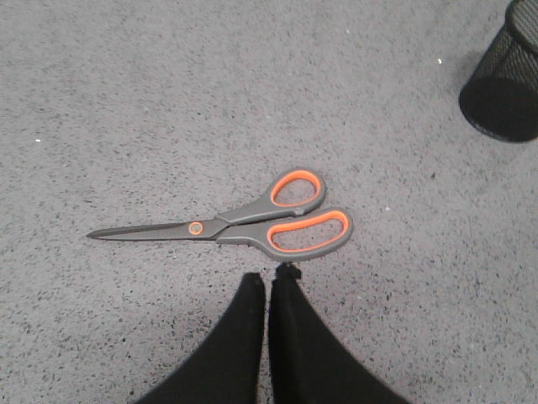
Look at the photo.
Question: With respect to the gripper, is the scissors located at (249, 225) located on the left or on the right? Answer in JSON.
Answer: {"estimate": "left"}

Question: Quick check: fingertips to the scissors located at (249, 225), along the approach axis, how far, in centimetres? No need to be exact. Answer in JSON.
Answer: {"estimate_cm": 19}

